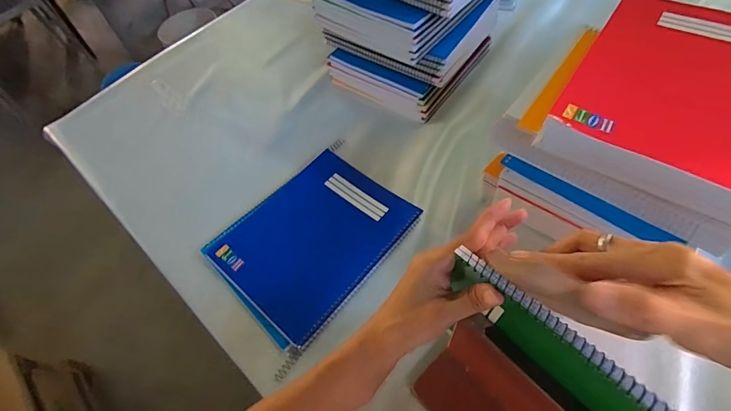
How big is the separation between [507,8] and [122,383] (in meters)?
1.76

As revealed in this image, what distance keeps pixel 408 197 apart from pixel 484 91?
278 mm

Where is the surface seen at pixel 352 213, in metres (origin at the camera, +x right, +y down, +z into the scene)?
(-0.019, 0.013, 0.567)

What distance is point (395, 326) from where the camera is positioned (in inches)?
11.86

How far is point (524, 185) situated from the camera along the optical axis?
446mm

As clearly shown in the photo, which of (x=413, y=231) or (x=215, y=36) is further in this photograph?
(x=215, y=36)

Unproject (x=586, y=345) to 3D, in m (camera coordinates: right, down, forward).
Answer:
(0.143, 0.090, 0.240)

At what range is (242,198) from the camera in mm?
675

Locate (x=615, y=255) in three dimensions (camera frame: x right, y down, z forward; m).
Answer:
(0.155, 0.031, 0.231)

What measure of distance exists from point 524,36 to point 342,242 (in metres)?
0.59

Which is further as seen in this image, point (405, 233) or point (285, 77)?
point (285, 77)

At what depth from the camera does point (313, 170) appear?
612mm

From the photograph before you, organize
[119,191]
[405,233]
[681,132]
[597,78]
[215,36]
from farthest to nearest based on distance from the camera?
[215,36] > [119,191] > [405,233] > [597,78] > [681,132]

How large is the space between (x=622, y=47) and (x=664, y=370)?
0.36 meters

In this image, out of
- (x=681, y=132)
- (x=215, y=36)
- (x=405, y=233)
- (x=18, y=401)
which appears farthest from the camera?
(x=18, y=401)

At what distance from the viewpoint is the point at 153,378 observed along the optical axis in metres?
1.43

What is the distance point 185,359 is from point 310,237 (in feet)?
4.03

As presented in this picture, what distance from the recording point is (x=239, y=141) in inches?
27.61

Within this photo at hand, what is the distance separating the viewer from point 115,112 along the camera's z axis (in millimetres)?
768

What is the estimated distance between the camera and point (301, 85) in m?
0.76

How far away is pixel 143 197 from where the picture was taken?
2.471ft

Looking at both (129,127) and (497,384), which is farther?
(129,127)

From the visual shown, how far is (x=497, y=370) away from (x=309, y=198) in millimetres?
349
